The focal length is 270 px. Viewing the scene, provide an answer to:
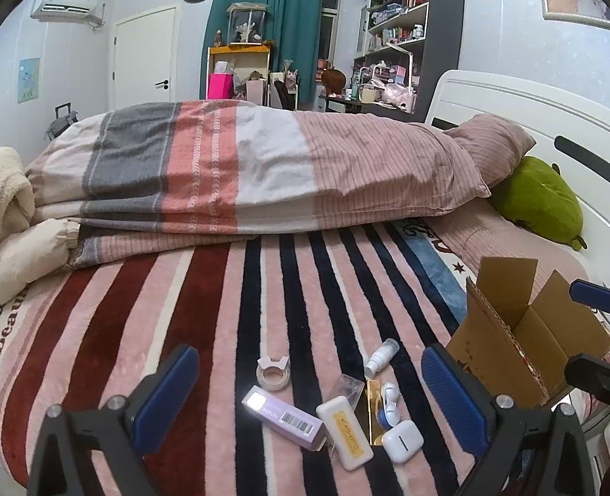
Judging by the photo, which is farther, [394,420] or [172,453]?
[394,420]

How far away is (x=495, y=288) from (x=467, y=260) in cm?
30.5

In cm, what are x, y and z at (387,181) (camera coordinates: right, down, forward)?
(17.7, -14.7, 54.3)

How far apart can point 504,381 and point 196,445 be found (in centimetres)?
32.6

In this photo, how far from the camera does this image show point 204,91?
230.2 cm

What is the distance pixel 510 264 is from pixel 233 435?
39.7 centimetres

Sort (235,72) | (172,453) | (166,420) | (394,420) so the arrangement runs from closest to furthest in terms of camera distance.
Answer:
1. (166,420)
2. (172,453)
3. (394,420)
4. (235,72)

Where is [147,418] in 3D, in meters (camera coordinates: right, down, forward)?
(-0.049, 0.051, 0.058)

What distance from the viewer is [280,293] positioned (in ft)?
1.43

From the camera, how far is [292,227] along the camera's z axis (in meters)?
0.55

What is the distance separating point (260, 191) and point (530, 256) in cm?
61.8

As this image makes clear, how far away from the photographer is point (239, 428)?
0.24 meters

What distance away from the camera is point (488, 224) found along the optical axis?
1.869 ft

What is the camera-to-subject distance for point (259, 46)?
2.02 metres

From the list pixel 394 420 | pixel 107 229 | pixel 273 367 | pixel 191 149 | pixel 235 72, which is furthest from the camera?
pixel 235 72

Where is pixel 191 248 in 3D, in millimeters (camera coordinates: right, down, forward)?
(-234, -2, 513)

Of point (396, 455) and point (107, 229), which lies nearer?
point (396, 455)

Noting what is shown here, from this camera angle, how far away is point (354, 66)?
7.831 ft

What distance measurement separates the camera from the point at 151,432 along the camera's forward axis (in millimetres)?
56

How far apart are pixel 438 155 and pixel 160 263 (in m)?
0.67

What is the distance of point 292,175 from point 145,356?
427 millimetres

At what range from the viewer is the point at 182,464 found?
0.601 feet

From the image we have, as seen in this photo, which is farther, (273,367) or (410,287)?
(410,287)
